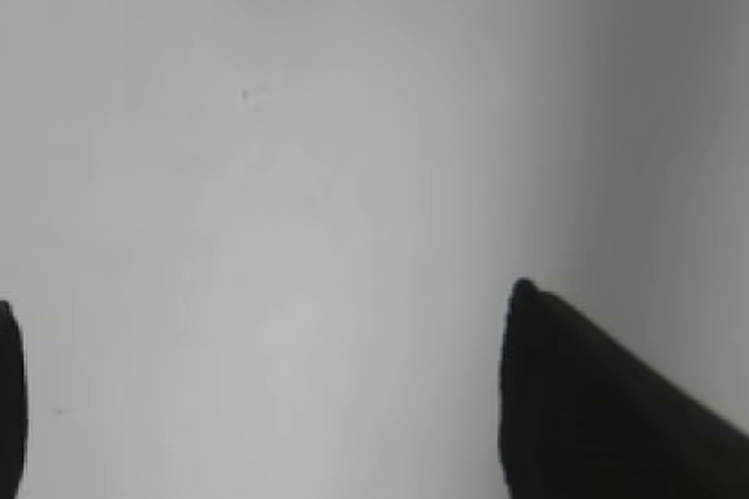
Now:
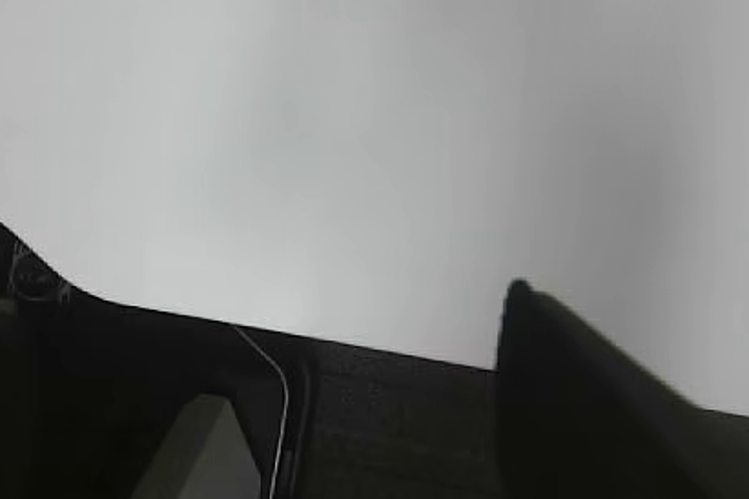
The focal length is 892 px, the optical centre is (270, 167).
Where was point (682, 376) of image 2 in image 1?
out of view
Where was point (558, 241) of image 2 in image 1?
out of view
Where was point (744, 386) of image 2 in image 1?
out of view
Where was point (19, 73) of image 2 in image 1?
out of view
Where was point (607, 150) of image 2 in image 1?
out of view
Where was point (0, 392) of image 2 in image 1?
on the gripper
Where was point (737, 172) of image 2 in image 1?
out of view
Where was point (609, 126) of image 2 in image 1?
out of view
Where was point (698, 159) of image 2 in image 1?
out of view
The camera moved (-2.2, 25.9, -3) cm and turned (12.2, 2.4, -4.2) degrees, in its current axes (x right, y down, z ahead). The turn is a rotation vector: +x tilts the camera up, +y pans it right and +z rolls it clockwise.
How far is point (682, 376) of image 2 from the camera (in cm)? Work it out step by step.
Match in image 1: out of view, so can't triangulate
Estimated depth ≈ 28.4 cm
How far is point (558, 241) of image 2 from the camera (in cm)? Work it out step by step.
Match in image 1: out of view, so can't triangulate
Estimated depth ≈ 28.7 cm
